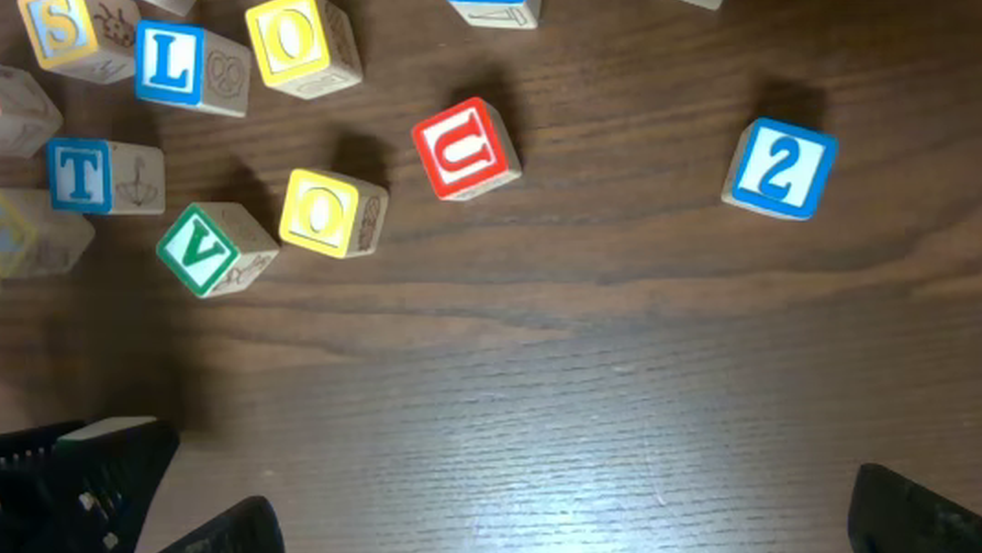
Input: Say the depth of the yellow block at [285, 22].
Output: 8.9 inches
Input: Give me the range from the camera to the green-edged block at [195, 250].
Output: 9.8 inches
Input: In three-dimensional space, how far apart are the green-edged block at [195, 250] and the yellow block at [285, 22]?
Output: 3.9 inches
Input: width of the green-edged block at [195, 250]?
Output: 1.1 inches
